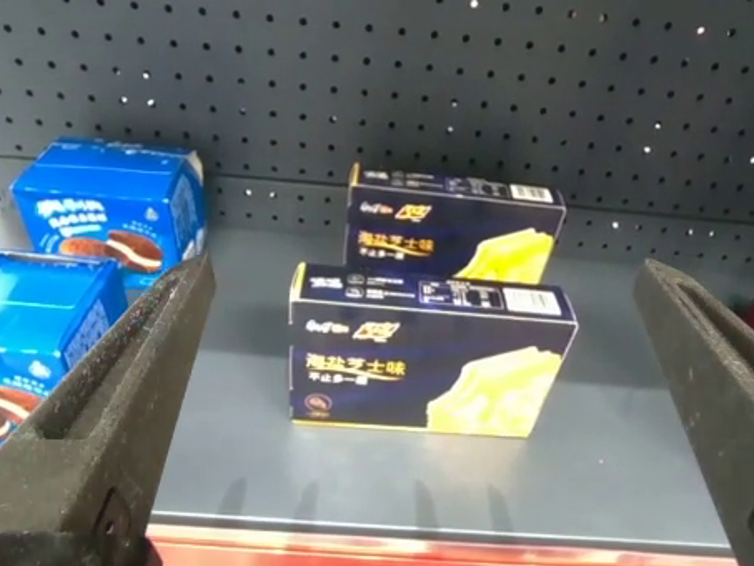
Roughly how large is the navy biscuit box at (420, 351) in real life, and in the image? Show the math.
True span ≈ 15.8 cm
Edge pixels: (291, 341), (562, 362)
Span in pixels = √((562 − 291)² + (362 − 341)²) = 272 px
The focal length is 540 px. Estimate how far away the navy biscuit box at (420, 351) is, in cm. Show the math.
Depth = focal length × true span / span in pixels = 540 × 15.8 / 272 = 31.4 cm
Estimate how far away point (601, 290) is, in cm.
50.2
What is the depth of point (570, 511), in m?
0.33
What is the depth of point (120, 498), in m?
0.08
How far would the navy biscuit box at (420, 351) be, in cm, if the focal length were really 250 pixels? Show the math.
Depth = focal length × true span / span in pixels = 250 × 15.8 / 272 = 14.5 cm
